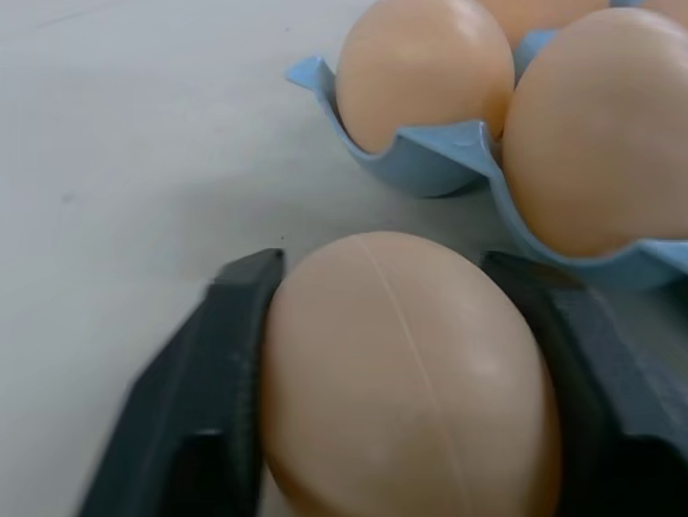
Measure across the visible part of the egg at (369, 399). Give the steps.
Actual size ≈ 3.7 cm
Endpoints: (260, 399), (554, 399)
Size in the image = 554 − 260 = 294 px
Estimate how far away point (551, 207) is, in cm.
9.3
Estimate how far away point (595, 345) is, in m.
0.067
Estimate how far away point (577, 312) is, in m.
0.073
